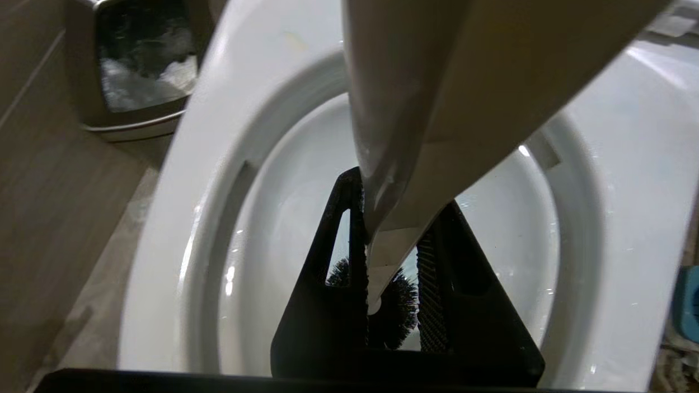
which one is more distant the surface at (x=627, y=359) or the surface at (x=254, y=198)
surface at (x=254, y=198)
Report the point-to-point distance between the surface at (x=235, y=328) and the surface at (x=276, y=137). Give it in mm.
170
If I'm looking through this camera, how far away is the surface at (x=670, y=66), in mm?
281
